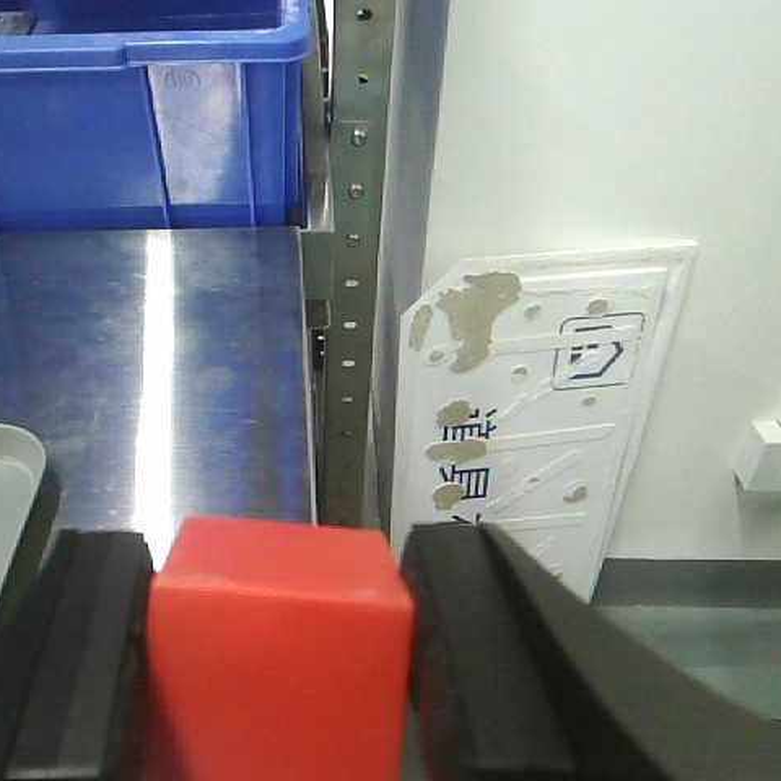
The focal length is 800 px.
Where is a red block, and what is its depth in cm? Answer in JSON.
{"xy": [279, 622], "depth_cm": 9.6}
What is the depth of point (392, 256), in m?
0.973
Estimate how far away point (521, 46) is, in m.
0.759
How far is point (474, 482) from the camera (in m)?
1.037
